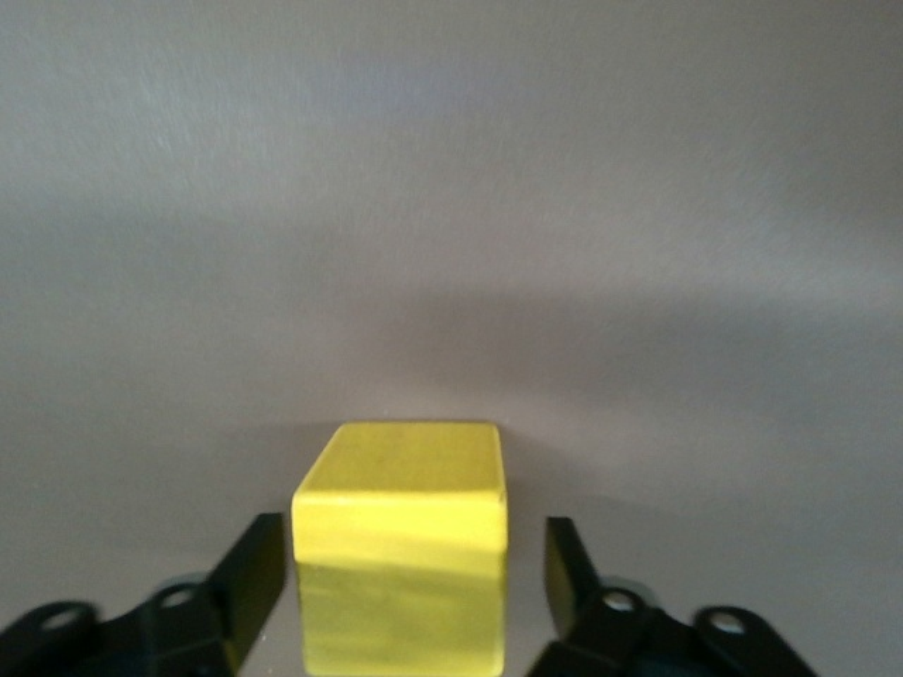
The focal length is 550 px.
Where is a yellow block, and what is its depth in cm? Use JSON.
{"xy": [400, 508], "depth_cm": 12.4}
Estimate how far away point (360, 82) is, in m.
0.152
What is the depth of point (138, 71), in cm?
15.3
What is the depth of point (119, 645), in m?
0.104
